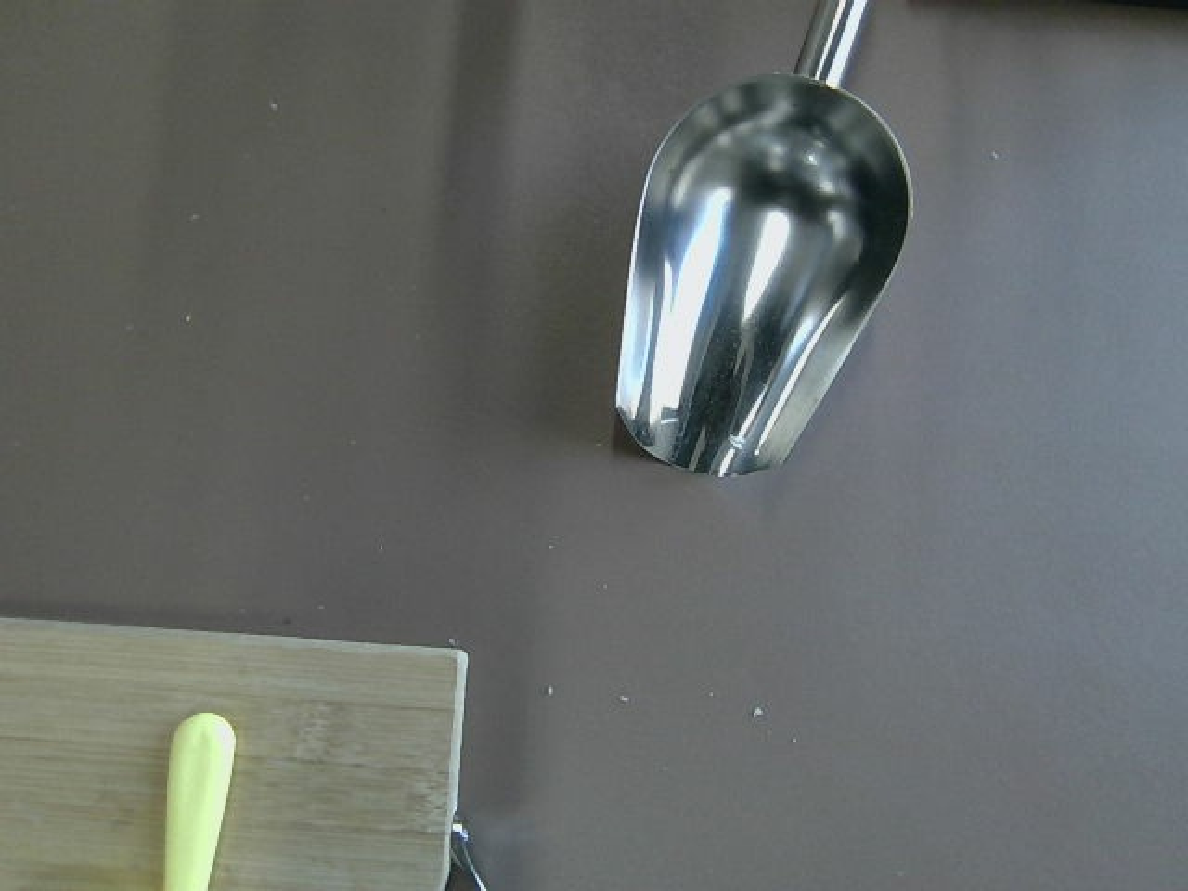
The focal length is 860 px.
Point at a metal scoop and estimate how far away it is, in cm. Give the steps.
Pixel: (776, 190)
Opposite edges: (643, 198), (894, 267)
Size in pixels = √((894 - 643)² + (267 - 198)²) = 260 px
Actual size ≈ 9.6 cm
Depth = focal length × actual size / size in pixels = 860 × 9.6 / 260 = 31.8 cm
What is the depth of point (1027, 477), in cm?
34.1
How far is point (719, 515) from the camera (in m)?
0.34
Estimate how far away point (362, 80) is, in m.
0.36
